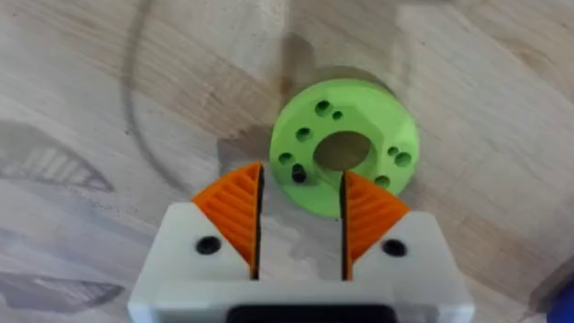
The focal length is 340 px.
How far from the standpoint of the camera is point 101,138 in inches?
8.59

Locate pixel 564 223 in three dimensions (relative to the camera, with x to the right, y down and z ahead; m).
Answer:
(0.204, 0.046, 0.247)

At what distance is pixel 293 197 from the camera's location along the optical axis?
214mm

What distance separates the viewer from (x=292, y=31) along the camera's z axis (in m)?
0.186

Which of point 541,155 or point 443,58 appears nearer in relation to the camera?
point 443,58

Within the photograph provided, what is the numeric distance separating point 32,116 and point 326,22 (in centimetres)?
18.8

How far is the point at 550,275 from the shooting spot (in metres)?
0.272

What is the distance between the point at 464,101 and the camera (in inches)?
8.01

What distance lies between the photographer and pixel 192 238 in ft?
0.499

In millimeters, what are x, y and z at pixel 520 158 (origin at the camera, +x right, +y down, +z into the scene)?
(154, -2, 221)

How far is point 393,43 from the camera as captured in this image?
0.617 feet

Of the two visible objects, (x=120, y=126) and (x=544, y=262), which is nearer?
(x=120, y=126)

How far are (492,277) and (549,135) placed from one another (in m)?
0.126

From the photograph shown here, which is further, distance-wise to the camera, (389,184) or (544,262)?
(544,262)

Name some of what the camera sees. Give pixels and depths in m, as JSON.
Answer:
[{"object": "disc", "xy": [347, 148], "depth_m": 0.218}]

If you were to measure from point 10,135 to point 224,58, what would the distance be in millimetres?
150

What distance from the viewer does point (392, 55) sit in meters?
0.191

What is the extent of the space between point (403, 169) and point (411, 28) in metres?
0.080
